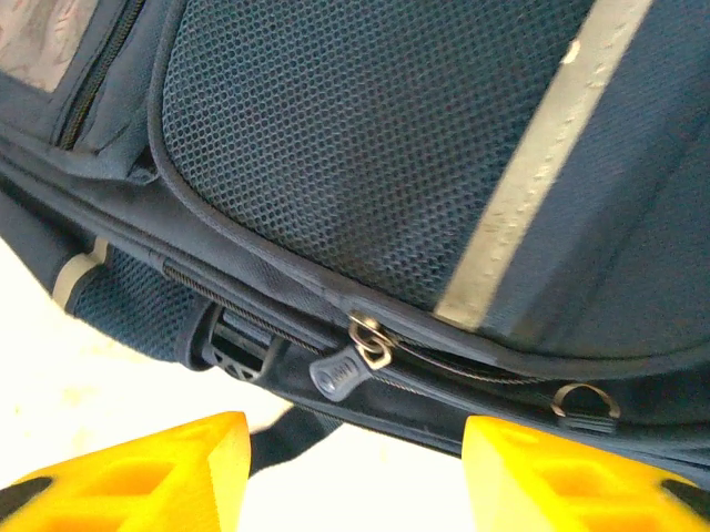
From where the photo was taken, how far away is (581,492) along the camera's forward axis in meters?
0.072

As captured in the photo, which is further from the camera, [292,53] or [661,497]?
[292,53]

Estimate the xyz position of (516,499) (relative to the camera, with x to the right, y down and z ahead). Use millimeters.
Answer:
(24, 35, 65)

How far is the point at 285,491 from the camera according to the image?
22.3cm

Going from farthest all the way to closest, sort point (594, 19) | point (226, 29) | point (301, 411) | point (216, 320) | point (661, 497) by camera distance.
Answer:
point (301, 411) → point (216, 320) → point (226, 29) → point (594, 19) → point (661, 497)

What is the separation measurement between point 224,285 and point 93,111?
8.0 cm

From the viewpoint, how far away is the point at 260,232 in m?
0.109

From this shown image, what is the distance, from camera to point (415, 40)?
0.101m

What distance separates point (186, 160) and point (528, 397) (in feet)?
0.349

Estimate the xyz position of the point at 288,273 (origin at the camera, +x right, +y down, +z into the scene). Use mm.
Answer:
(-16, 1, 106)

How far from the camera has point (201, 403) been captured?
236mm

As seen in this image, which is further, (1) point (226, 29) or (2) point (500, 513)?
(1) point (226, 29)

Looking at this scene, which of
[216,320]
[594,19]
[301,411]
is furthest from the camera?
[301,411]

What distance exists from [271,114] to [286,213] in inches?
1.02

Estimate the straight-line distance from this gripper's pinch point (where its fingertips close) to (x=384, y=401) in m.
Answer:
0.071

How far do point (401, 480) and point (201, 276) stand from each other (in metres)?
0.138

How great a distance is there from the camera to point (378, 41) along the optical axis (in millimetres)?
104

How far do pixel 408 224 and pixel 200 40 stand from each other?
0.076 meters

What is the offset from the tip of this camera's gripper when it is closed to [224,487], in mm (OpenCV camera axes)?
(-24, 4, -14)

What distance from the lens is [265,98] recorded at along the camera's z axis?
0.111 meters

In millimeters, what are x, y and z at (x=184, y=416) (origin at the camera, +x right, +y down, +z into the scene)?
(-93, 81, 238)

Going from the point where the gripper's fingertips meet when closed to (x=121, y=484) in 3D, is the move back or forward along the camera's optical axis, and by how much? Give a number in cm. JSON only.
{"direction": "back", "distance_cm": 2.2}

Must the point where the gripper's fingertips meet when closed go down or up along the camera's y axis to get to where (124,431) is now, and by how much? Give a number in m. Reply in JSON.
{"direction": "down", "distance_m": 0.057}

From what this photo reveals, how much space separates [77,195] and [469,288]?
159 millimetres

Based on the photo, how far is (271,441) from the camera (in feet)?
0.721

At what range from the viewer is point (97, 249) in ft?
0.677

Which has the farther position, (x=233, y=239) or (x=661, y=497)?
(x=233, y=239)
